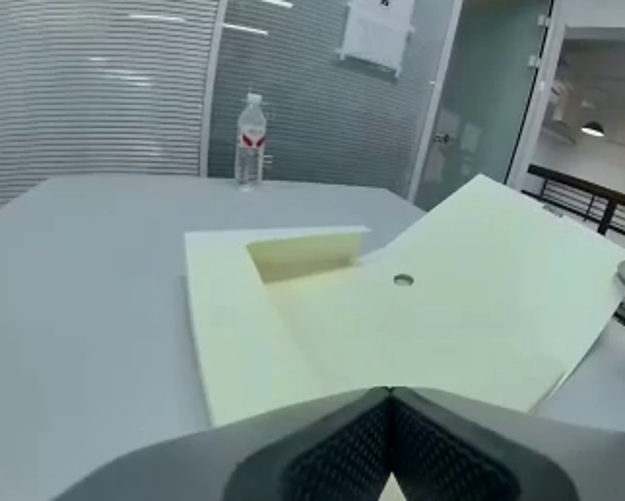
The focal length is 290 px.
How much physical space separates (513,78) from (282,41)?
5.093 ft

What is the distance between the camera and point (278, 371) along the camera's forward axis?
0.163 m

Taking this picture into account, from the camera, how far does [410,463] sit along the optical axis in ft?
0.275

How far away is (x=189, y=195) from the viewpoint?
0.634 metres

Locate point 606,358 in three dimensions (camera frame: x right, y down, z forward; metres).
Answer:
(0.361, 0.144, 0.238)

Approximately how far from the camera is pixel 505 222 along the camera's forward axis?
381mm

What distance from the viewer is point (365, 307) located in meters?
0.321

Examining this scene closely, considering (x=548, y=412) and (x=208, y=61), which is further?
(x=208, y=61)

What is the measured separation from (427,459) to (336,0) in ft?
4.872

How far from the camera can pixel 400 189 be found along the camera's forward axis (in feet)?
5.128

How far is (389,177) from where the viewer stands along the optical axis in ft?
4.952

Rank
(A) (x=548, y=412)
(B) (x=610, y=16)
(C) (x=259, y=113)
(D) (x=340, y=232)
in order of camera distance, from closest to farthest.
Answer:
(A) (x=548, y=412), (D) (x=340, y=232), (C) (x=259, y=113), (B) (x=610, y=16)

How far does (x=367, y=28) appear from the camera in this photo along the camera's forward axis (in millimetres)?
1118

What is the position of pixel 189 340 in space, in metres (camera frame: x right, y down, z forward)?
(-0.111, 0.078, 0.256)

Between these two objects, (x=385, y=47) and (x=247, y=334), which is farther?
(x=385, y=47)

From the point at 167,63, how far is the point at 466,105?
1.594m

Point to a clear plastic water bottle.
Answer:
(251,138)

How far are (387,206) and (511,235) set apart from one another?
16.42 inches
